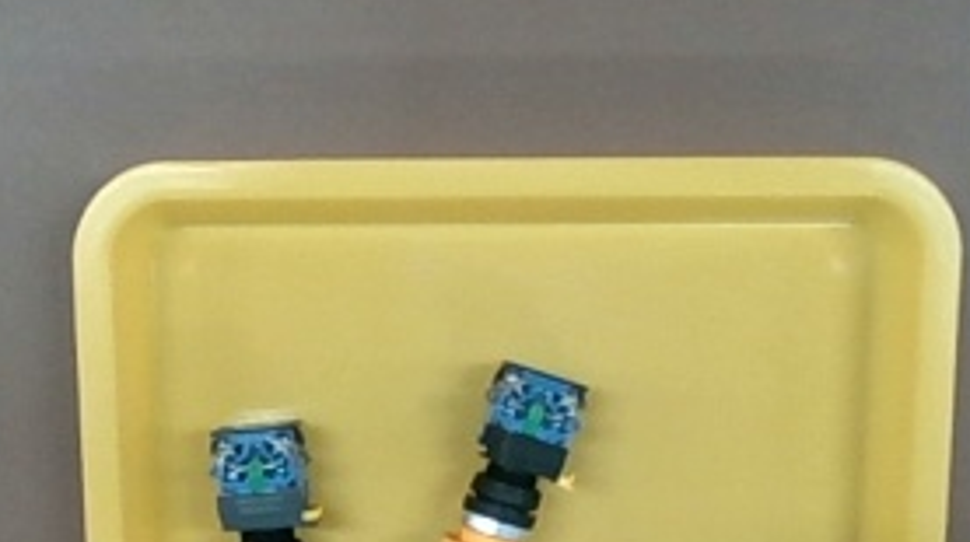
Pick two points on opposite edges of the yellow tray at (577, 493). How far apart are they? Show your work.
Real size ≈ 33.3 cm
Edge pixels: (85, 493), (943, 493)
Size in pixels = 943 − 85 = 858 px
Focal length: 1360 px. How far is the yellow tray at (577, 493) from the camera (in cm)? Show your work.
Distance = focal length × real size / size in pixels = 1360 × 33.3 / 858 = 52.8 cm
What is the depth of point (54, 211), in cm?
53.6
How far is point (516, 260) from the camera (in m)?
0.54
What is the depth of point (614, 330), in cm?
54.1
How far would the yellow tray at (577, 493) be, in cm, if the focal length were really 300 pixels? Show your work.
Distance = focal length × real size / size in pixels = 300 × 33.3 / 858 = 11.6 cm
